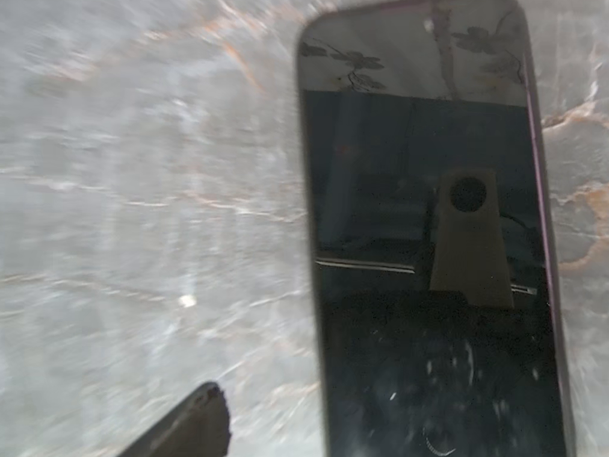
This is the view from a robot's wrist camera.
Prompt: Is the distance from the camera to the spot at pixel [147, 318] greater than the distance to the glossy black phone at [432, 234]?
Response: Yes

Prompt: What distance is the spot at pixel [585, 111] from the camera at? Roughly is fine. Tell me briefly.
Response: It's about 11 centimetres away.

Prompt: Please compute the straight-line distance between the glossy black phone at [432, 234] and the spot at pixel [184, 289]. Roughly is fine. Tell me briefly.
Response: Approximately 9 centimetres.

Prompt: Tell me: the spot at pixel [184, 289] or the spot at pixel [522, 395], which is nearer the camera? Tell me briefly.
Response: The spot at pixel [522, 395] is the nearer one.

Prompt: what is distance of the spot at pixel [346, 275] to the camera
Roughly is fine. Tell me briefly.
Response: Maybe 13 centimetres.

Prompt: Where along the depth axis is the spot at pixel [395, 178], counting from the camera? Roughly is fine. Tell me briefly.
Response: It's roughly 12 centimetres from the lens.

Prompt: What is the true 3D distance from the spot at pixel [346, 275] to the spot at pixel [395, 178]? Roughly is fine. Tell me briefly.
Response: Approximately 3 centimetres.

